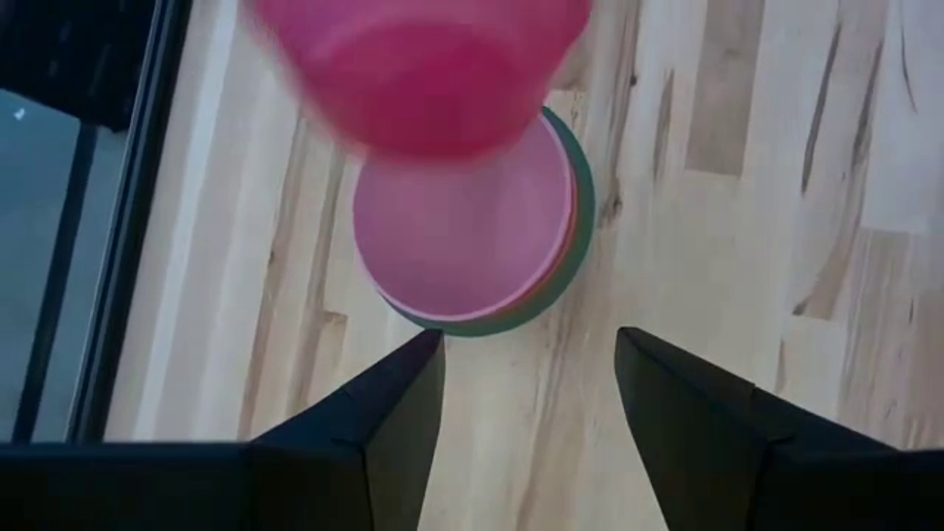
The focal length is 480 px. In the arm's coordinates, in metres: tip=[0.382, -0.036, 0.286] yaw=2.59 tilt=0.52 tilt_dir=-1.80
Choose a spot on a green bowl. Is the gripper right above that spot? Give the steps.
Green bowl: at (490, 325)
Spot straight below the gripper: (554, 344)
Gap right in the picture: about -0.038 m
Gap up in the picture: about 0.013 m
Picture right, in the arm's axes = (cos(yaw), sin(yaw)) = (cos(2.59), sin(2.59)) = (-0.852, 0.524)
Picture up, in the arm's axes = (-sin(yaw), cos(yaw)) = (-0.524, -0.852)
Move = gap right * picture right + gap up * picture up = -0.038 * (-0.852, 0.524) + 0.013 * (-0.524, -0.852) = (0.026, -0.031) m
New position = tip + move = (0.382, -0.036) + (0.026, -0.031) = (0.408, -0.067) m
Length of the move = sqrt(0.026^2 + (-0.031)^2) = 0.040 m
Lined up (within 0.02 m)? 0.040 >= 0.02, so no
